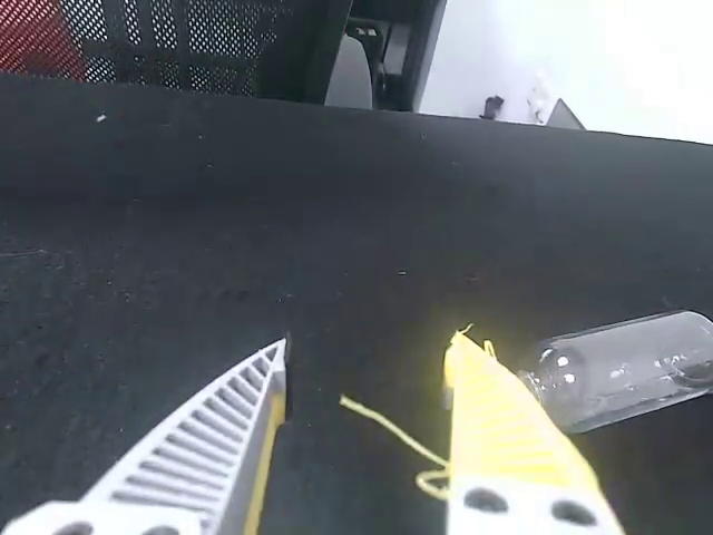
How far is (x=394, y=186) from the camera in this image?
364mm

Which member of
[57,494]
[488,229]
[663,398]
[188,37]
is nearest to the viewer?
[57,494]

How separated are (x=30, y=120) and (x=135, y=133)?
75 millimetres

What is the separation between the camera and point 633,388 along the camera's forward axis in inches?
9.35

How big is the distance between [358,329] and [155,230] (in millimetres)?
136

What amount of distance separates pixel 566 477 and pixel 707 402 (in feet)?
0.773

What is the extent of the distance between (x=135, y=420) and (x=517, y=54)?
1.673 metres

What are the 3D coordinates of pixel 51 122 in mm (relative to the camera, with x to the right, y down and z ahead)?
(-211, -103, 370)

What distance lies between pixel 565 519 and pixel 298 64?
455mm

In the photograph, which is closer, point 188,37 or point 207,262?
point 207,262

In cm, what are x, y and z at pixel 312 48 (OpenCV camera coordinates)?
(-2.6, -18.9, 44.8)

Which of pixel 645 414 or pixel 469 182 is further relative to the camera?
pixel 469 182

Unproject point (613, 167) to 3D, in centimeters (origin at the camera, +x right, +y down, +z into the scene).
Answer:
(22.5, -7.9, 42.2)

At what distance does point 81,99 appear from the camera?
39.8 cm

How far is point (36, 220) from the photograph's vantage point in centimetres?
29.5

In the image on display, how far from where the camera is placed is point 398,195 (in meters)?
0.357

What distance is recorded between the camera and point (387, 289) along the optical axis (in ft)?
0.949

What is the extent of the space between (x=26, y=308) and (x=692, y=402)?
33.7 cm

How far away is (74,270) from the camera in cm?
27.1

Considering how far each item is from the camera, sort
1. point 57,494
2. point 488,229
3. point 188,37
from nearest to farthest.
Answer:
1. point 57,494
2. point 488,229
3. point 188,37

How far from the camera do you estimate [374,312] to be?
0.275 m

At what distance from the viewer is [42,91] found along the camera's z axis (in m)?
0.399

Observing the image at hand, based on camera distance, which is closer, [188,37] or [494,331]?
[494,331]
